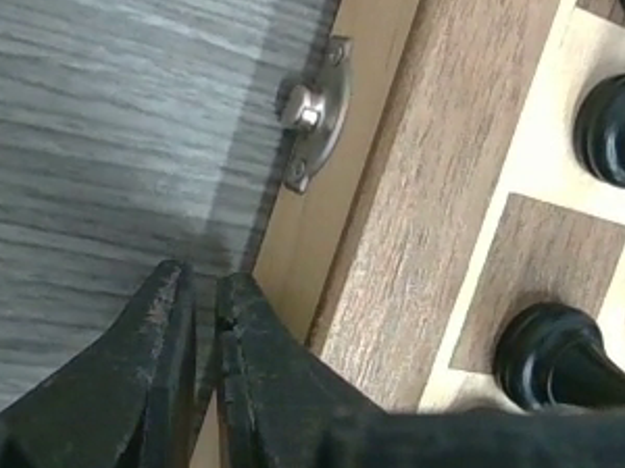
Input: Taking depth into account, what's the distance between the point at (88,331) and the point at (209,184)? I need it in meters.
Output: Estimated: 0.031 m.
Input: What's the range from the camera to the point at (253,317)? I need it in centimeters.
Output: Depth: 11.7 cm.
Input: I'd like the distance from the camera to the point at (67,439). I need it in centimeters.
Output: Looks like 7.6 cm.
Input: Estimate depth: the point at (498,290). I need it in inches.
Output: About 6.0 in.
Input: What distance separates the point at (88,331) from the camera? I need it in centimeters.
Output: That's 14.6 cm.
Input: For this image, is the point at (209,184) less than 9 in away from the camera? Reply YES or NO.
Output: YES
